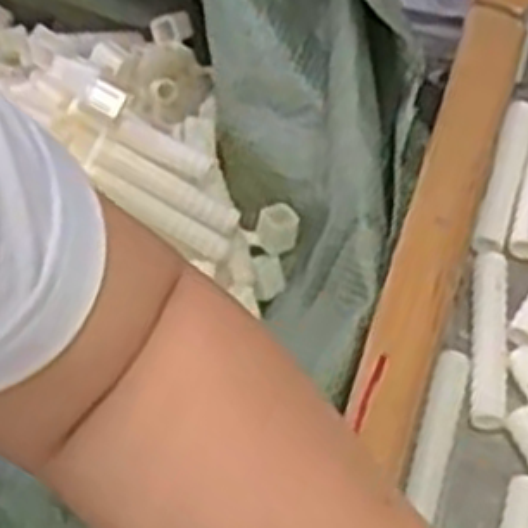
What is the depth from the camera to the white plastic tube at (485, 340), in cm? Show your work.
Edge pixels: (491, 251), (487, 430)
Physical span across the view ≈ 7.5 cm
Span in pixels = √((491 − 487)² + (430 − 251)²) = 179 px
Focal length ≈ 1200 px
Distance = focal length × physical span / span in pixels = 1200 × 7.5 / 179 = 50.3 cm
